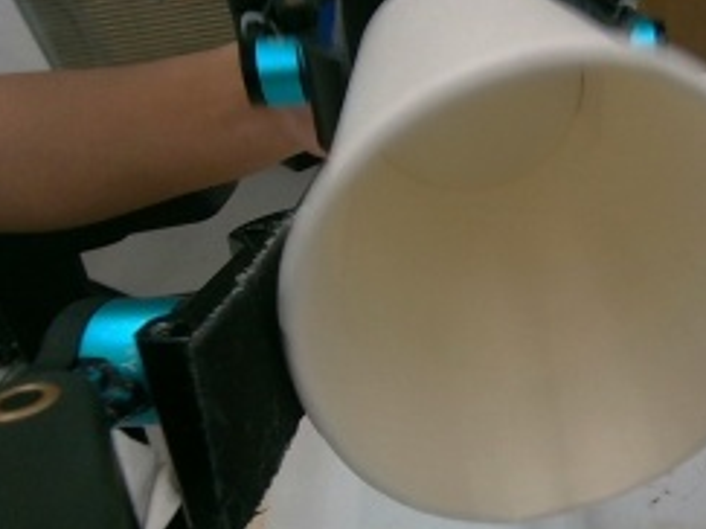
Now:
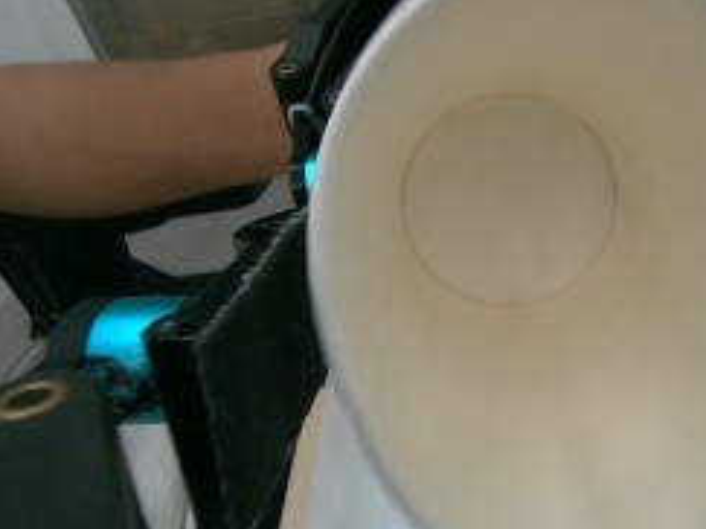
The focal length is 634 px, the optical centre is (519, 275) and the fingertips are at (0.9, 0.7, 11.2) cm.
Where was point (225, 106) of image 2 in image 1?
[184, 102]
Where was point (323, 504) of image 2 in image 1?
[282, 517]
